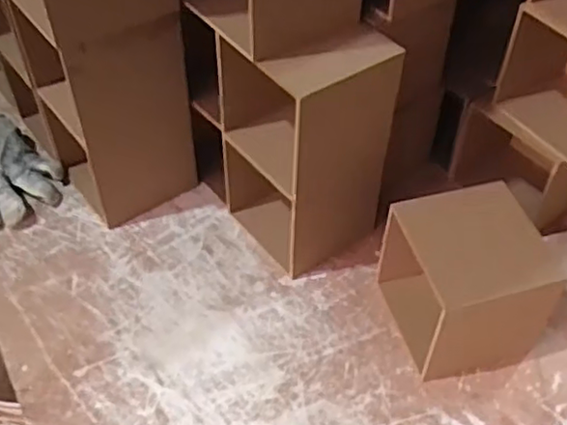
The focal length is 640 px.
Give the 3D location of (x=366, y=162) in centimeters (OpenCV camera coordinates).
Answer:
(7.5, -4.5, 58.3)

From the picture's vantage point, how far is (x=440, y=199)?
1.806 feet

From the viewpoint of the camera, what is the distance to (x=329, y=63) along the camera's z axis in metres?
0.49

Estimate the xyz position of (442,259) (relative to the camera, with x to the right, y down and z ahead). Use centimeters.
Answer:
(12.7, 3.7, 50.8)

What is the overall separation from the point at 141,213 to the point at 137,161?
6.7 centimetres

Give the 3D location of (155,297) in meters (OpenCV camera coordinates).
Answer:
(-0.121, 0.080, 0.613)

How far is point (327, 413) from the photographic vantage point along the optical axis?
534 millimetres

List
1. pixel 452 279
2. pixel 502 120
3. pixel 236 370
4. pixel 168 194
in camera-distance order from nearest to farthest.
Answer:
pixel 452 279 → pixel 236 370 → pixel 502 120 → pixel 168 194

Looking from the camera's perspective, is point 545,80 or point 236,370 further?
point 545,80

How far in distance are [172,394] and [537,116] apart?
447 millimetres

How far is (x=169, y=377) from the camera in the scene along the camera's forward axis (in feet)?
1.82

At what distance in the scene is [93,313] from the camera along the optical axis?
60.1 centimetres

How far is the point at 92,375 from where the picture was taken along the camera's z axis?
558 mm

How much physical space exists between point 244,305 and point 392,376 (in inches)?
5.91

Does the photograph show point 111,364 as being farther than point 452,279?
Yes

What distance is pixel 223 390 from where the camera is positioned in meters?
0.55

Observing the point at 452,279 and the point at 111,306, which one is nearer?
the point at 452,279

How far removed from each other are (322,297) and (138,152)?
226 mm

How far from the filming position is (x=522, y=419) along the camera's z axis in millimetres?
531

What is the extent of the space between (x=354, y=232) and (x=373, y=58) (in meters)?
0.20

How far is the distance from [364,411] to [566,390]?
17.7cm

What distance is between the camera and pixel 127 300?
24.00 inches

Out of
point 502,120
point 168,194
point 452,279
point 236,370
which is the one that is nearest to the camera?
point 452,279
